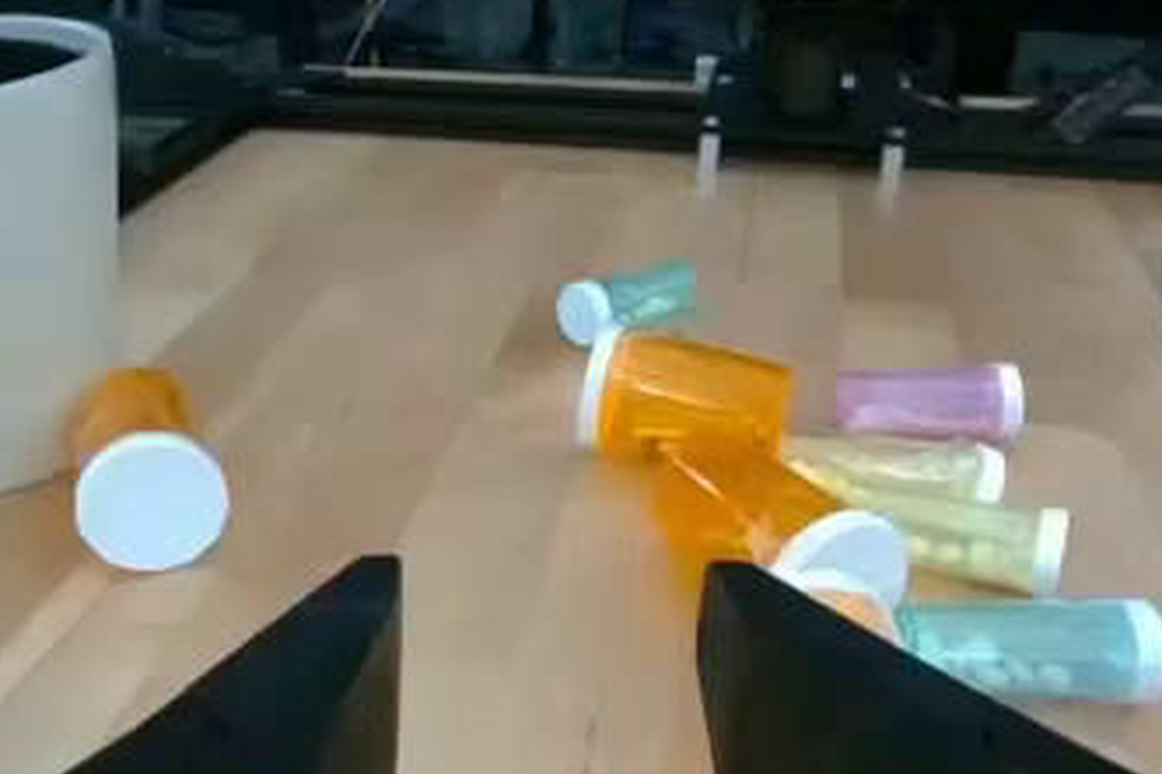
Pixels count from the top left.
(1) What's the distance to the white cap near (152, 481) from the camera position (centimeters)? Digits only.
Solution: 34.4
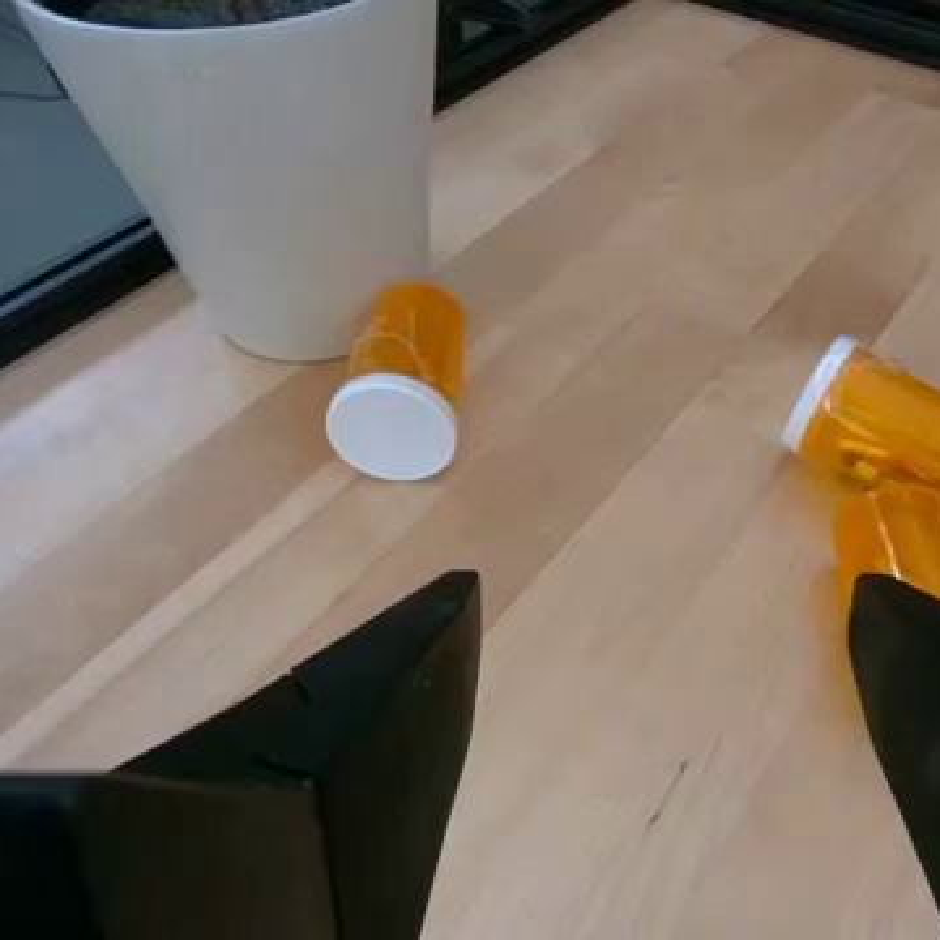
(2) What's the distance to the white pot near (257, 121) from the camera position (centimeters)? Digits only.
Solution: 26.3
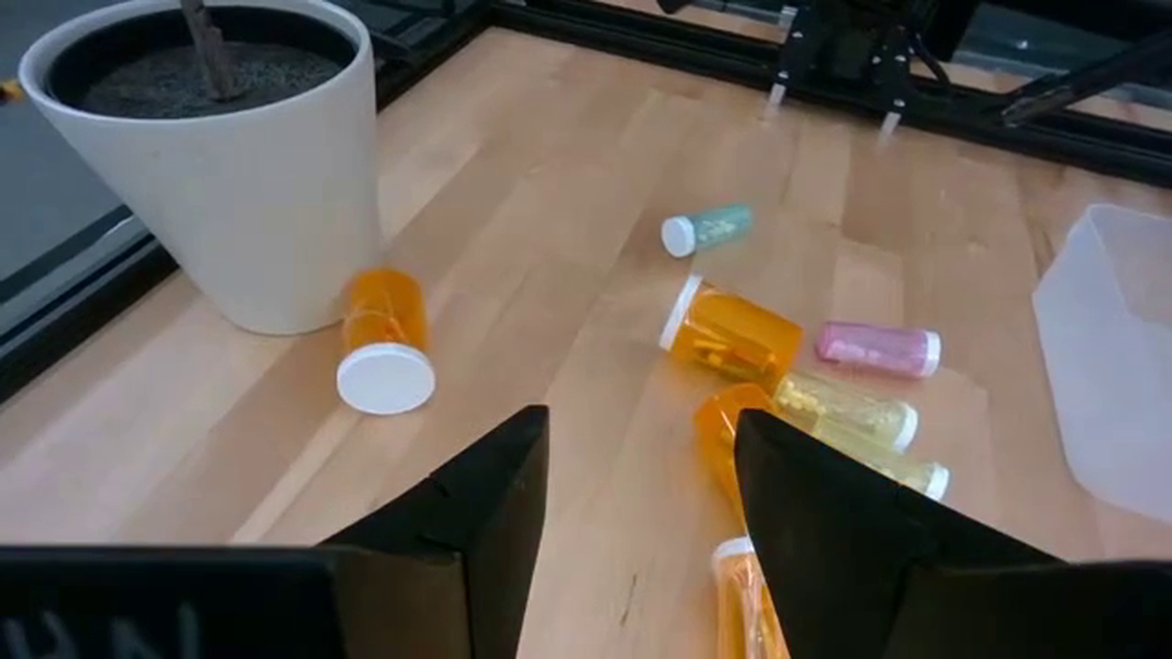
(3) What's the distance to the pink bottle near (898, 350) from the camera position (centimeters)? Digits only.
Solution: 33.8
